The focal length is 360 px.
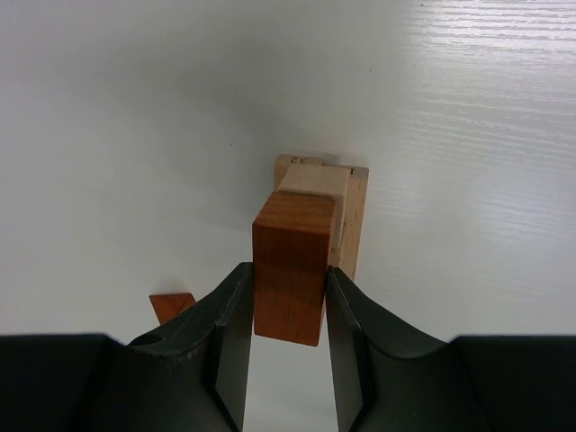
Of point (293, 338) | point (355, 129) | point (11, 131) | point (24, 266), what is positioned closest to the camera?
point (293, 338)

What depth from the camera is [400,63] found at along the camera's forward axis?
0.16 m

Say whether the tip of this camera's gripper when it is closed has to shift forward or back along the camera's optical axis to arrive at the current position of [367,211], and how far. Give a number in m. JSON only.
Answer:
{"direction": "forward", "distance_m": 0.056}

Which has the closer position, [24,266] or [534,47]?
[534,47]

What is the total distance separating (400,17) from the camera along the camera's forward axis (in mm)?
151

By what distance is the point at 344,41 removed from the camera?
160 mm

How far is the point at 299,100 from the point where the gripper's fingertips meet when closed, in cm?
8.8

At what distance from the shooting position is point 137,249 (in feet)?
0.86

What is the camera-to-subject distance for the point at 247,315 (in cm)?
12.0

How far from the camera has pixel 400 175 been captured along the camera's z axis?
0.619ft

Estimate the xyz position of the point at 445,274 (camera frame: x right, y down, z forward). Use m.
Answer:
(0.092, 0.033, 0.216)

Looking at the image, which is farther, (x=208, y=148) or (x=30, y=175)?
(x=30, y=175)

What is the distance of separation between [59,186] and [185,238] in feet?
0.31

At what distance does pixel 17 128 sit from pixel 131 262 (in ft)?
0.38

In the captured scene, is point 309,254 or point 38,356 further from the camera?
point 309,254

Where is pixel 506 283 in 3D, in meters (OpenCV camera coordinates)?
(0.127, 0.038, 0.211)

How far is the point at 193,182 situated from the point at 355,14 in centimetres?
12.9

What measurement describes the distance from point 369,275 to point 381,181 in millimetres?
68

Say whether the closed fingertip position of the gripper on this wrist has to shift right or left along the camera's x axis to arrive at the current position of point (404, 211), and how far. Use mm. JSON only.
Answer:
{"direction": "right", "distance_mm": 65}

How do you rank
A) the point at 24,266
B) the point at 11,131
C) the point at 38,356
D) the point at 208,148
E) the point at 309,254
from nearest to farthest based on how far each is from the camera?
the point at 38,356, the point at 309,254, the point at 208,148, the point at 11,131, the point at 24,266

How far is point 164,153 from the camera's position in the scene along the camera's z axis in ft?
0.70

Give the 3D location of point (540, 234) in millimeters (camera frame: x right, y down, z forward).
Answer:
(133, 8, 190)

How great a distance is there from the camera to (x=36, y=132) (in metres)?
0.22

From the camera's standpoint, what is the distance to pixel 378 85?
0.17m

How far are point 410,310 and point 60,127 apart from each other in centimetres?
25.4

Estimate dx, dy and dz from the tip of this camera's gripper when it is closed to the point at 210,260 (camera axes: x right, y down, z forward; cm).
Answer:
(-5.7, 0.7, 10.3)

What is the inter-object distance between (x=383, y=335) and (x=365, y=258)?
0.15 m
